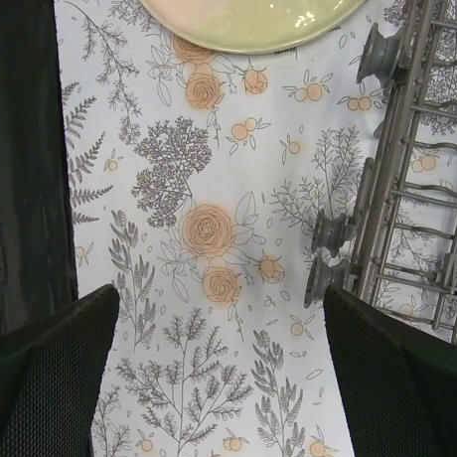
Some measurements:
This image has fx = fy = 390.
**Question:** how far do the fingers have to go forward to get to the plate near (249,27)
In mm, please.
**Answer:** 228

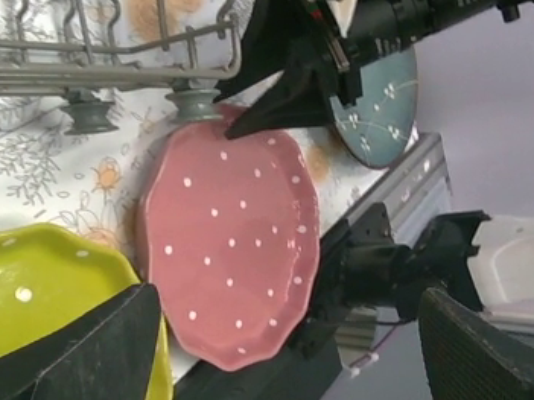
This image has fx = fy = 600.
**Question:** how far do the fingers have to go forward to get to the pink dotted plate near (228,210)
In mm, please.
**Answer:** 217

